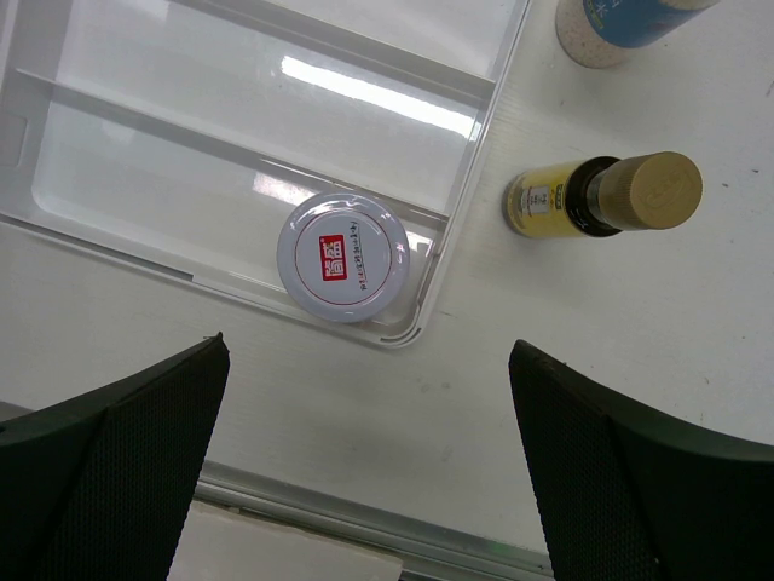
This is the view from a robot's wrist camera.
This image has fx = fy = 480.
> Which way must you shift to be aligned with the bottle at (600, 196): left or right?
Confirmed: right.
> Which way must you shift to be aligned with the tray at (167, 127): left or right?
Confirmed: left.
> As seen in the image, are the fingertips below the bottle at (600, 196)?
Yes.
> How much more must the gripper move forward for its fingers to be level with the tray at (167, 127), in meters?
About 0.190 meters.
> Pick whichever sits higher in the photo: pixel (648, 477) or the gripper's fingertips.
The gripper's fingertips are higher in the photo.
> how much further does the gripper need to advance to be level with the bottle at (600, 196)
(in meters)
0.070 meters ahead.
